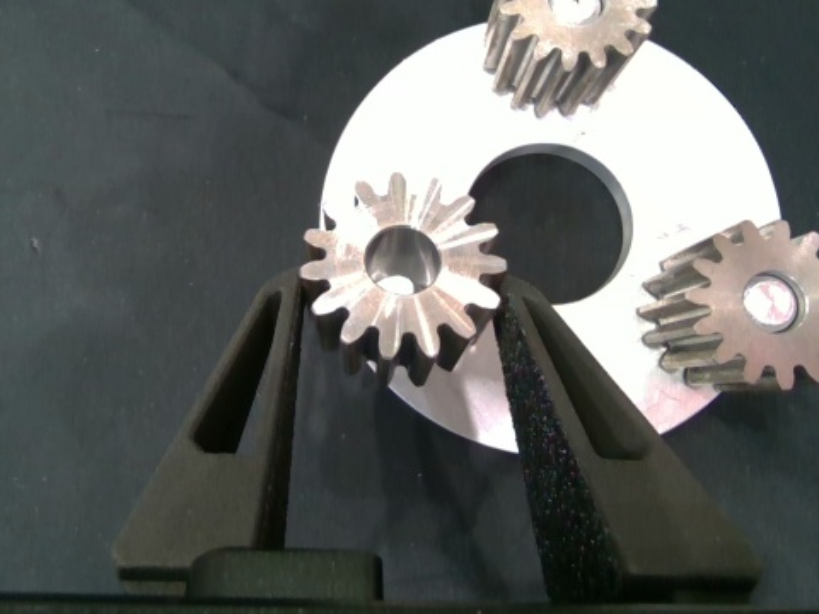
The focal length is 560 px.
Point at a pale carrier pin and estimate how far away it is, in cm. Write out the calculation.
Pixel: (772, 299)
Endpoints: (748, 287), (795, 318)
Apparent size = √((795 − 748)² + (318 − 287)²) = 56 px
True size ≈ 1.3 cm
Depth = focal length × true size / apparent size = 560 × 1.3 / 56 = 13.0 cm
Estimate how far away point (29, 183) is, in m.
0.18
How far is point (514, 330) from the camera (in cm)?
10.5
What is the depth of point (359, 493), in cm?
16.5
